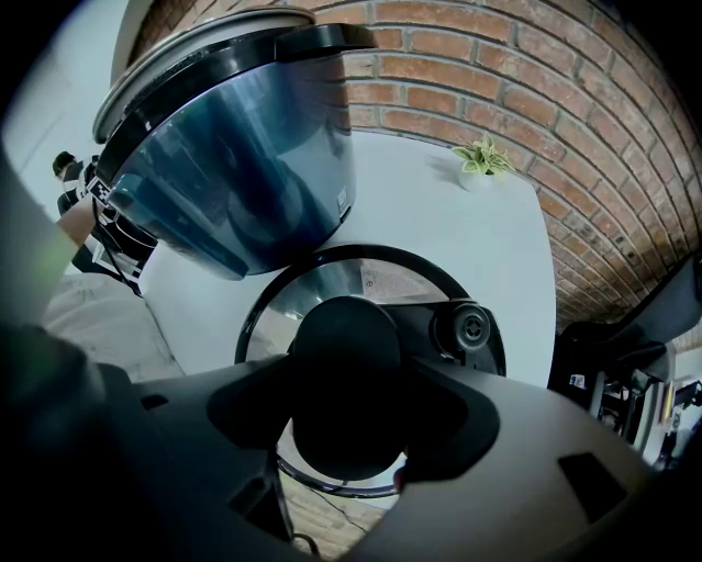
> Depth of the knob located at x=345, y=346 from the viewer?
About 95 millimetres
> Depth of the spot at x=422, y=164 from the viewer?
About 248 millimetres
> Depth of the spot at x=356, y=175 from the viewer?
About 240 millimetres
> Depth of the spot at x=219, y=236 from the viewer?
About 106 millimetres
